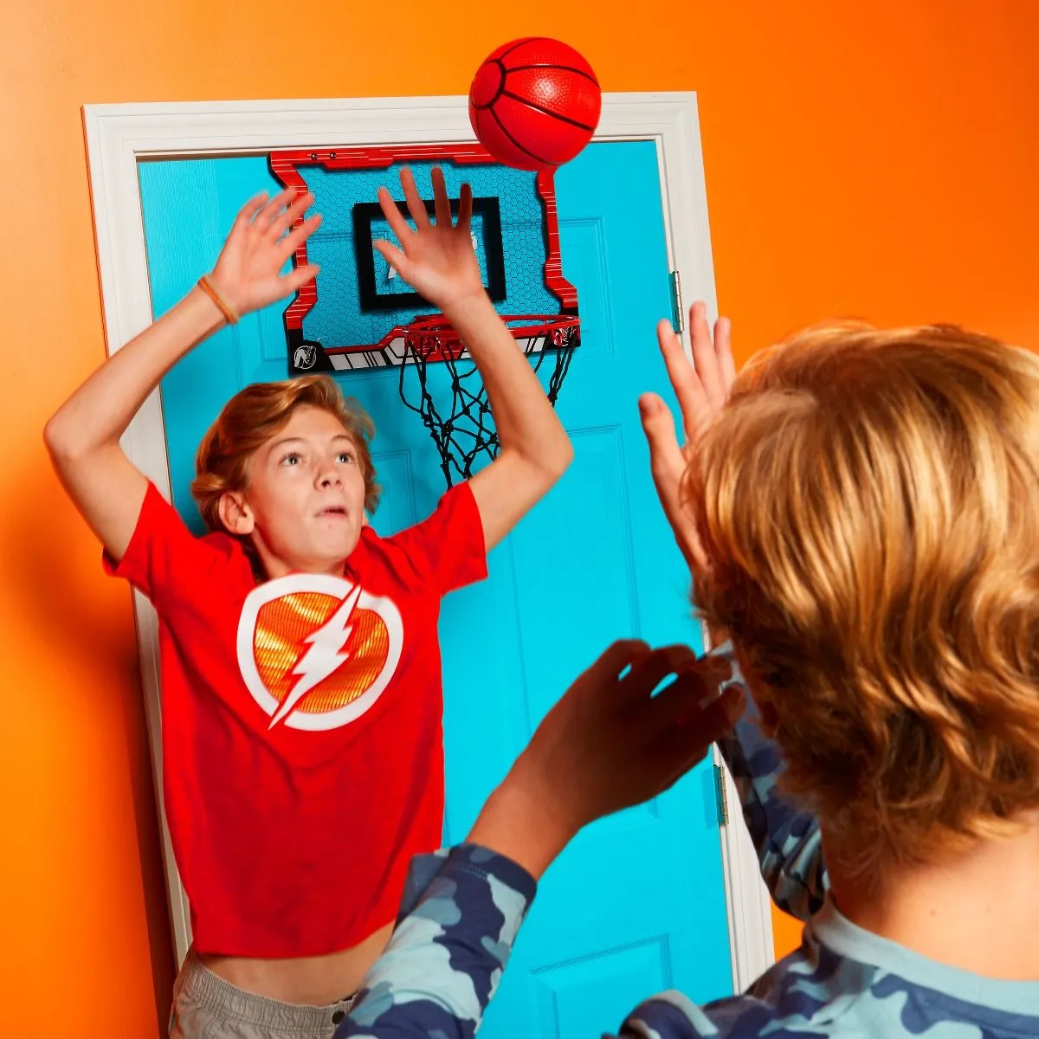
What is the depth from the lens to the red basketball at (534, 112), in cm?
169.9
